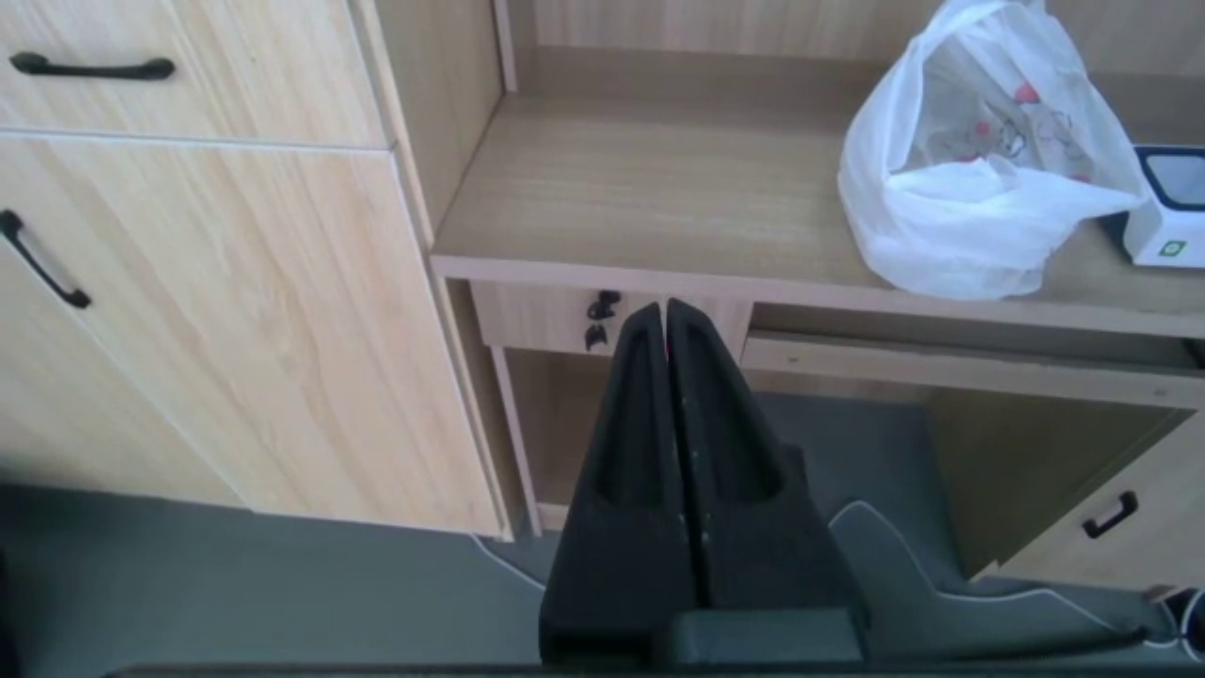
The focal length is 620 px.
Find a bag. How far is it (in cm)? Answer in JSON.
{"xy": [931, 185], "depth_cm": 51.0}
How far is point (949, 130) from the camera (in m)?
0.72
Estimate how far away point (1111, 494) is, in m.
0.81
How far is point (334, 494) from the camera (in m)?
0.98
